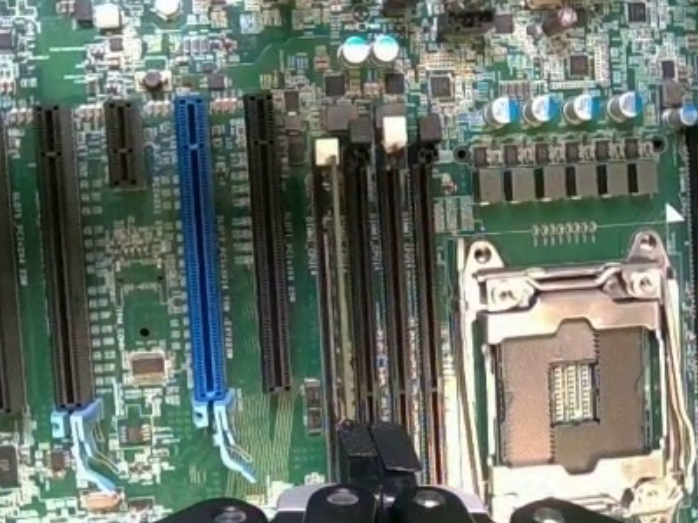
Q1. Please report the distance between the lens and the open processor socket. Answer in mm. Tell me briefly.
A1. 229 mm.

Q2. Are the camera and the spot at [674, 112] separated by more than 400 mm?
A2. no

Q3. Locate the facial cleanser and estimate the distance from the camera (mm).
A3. I can't spot any facial cleanser.

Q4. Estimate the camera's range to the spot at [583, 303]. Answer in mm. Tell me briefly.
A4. Somewhere near 224 mm.

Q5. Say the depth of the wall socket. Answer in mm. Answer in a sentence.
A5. I don't see the wall socket anywhere in the frame.

